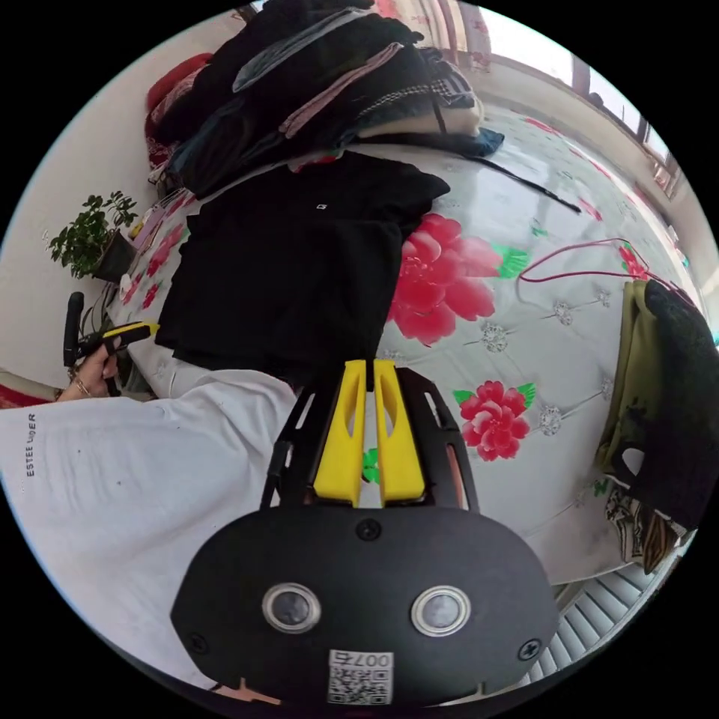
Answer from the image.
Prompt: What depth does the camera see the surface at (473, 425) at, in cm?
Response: 18.5

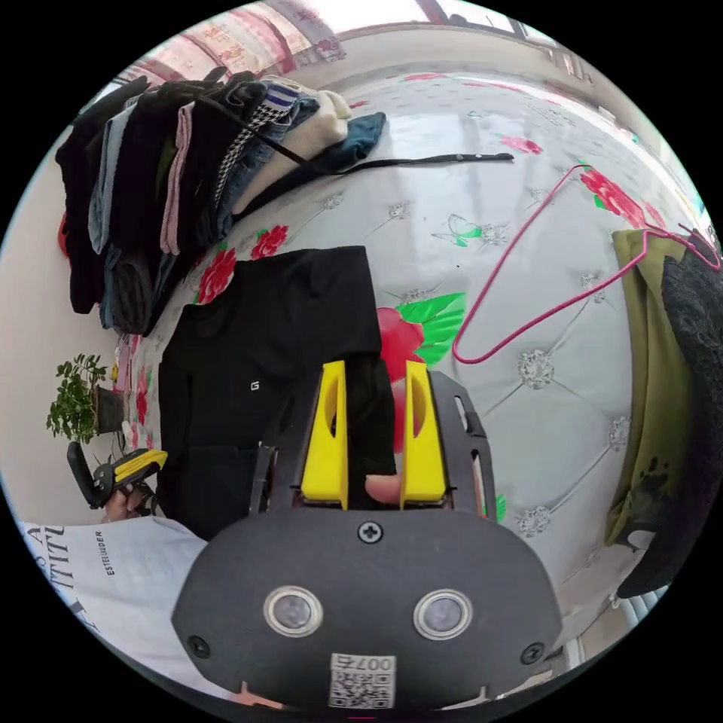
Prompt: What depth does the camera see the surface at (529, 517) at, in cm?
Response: 12.2

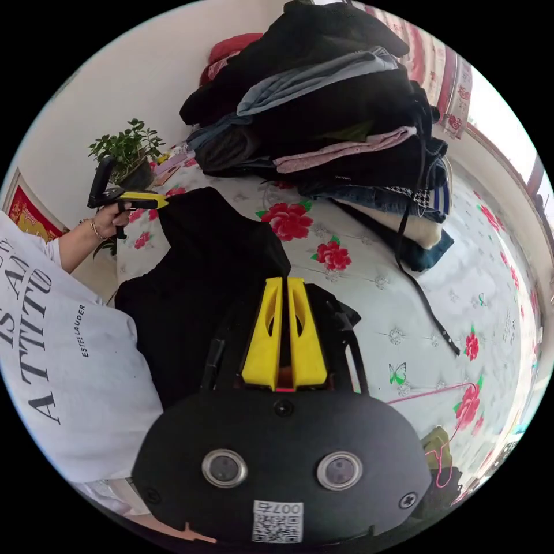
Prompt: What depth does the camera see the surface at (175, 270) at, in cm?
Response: 36.5

